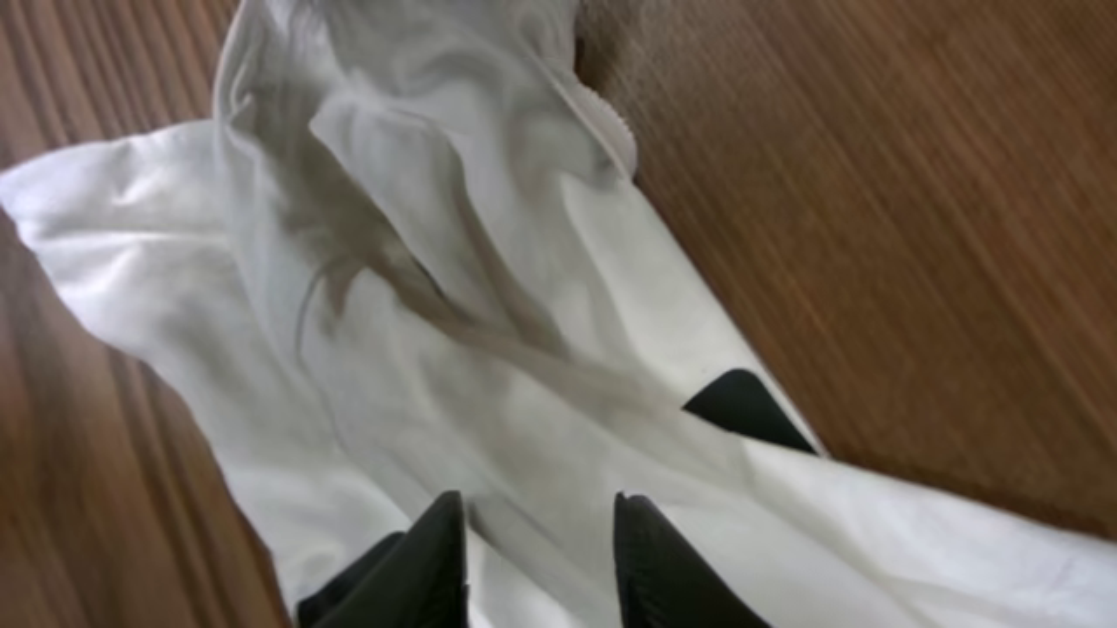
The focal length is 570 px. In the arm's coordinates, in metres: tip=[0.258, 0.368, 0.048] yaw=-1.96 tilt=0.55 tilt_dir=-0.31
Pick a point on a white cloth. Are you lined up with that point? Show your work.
White cloth: at (377, 259)
Where the gripper would land: (561, 478)
Error right in the picture ≈ -0.048 m
Error up in the picture ≈ 0.054 m
Picture right, in the arm's axes = (cos(yaw), sin(yaw)) = (cos(-1.96), sin(-1.96)) = (-0.379, -0.925)
Picture up, in the arm's axes = (-sin(yaw), cos(yaw)) = (0.925, -0.379)
Move = error right × picture right + error up × picture up = -0.048 × (-0.379, -0.925) + 0.054 × (0.925, -0.379) = (0.068, 0.024) m
Goal = tip + move = (0.258, 0.368) + (0.068, 0.024) = (0.326, 0.392) m
Distance to move = √(0.068² + 0.024²) = 0.072 m
Lined up (within 0.02 m)? 0.072 ≥ 0.02, so no
